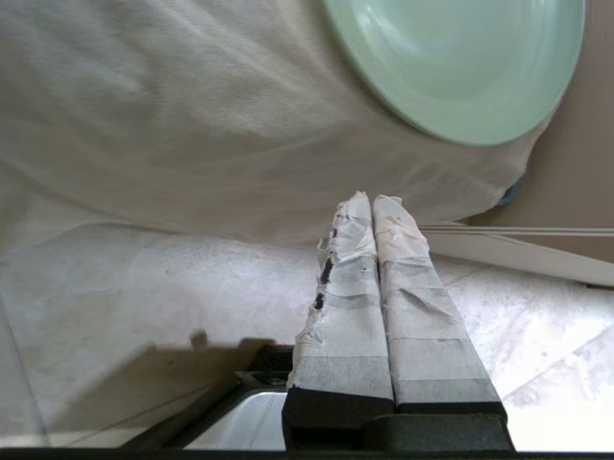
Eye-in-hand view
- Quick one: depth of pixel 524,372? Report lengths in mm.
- 974 mm.
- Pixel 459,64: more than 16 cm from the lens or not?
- Yes.
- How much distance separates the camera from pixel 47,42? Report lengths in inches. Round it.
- 7 in.
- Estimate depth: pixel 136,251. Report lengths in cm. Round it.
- 62 cm.
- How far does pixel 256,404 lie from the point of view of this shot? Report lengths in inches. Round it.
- 17 in.
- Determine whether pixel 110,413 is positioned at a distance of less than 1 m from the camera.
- Yes.
